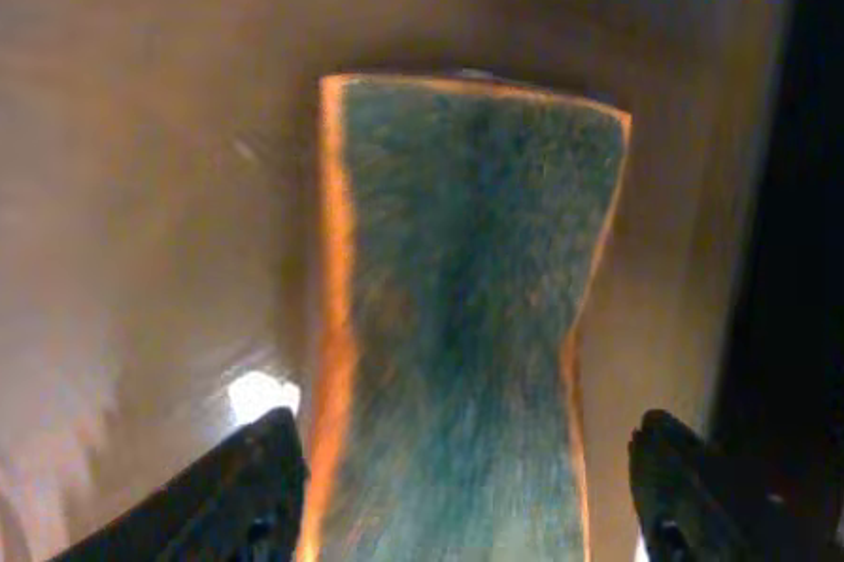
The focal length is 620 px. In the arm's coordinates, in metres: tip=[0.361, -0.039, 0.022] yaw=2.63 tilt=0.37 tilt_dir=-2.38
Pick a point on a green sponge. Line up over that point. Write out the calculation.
Green sponge: pixel (463, 317)
Going straight down, the gripper lands at: (458, 428)
Error right in the picture ≈ 0.001 m
Error up in the picture ≈ 0.019 m
Picture right, in the arm's axes = (cos(yaw), sin(yaw)) = (cos(2.63), sin(2.63)) = (-0.872, 0.490)
Picture up, in the arm's axes = (-sin(yaw), cos(yaw)) = (-0.490, -0.872)
Move = error right × picture right + error up × picture up = 0.001 × (-0.872, 0.490) + 0.019 × (-0.490, -0.872) = (-0.010, -0.016) m
Goal = tip + move = (0.361, -0.039) + (-0.010, -0.016) = (0.351, -0.055) m
Distance to move = √((-0.010)² + (-0.016)²) = 0.019 m
Already lined up (within 0.02 m)? 0.019 < 0.02, so yes
